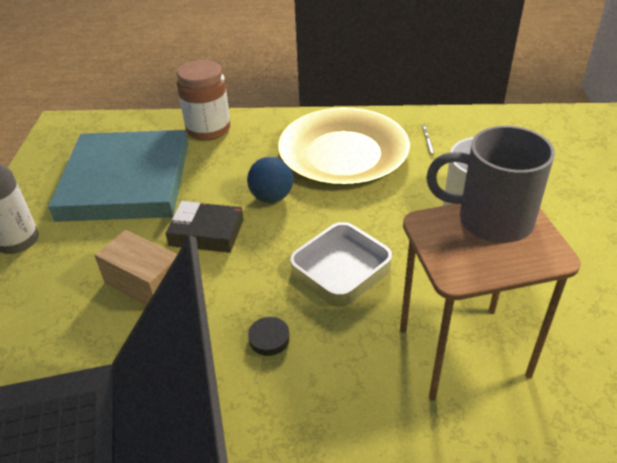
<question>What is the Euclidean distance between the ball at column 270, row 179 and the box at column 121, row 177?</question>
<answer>23.1 cm</answer>
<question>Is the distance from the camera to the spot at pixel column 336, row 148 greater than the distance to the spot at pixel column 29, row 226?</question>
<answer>Yes</answer>
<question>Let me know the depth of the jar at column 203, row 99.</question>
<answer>99.1 cm</answer>
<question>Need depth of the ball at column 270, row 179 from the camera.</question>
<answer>87.6 cm</answer>
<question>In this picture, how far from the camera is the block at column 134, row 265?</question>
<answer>76.5 cm</answer>
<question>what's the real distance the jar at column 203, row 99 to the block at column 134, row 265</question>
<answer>34.0 cm</answer>
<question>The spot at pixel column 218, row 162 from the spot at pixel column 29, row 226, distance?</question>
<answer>29.6 cm</answer>
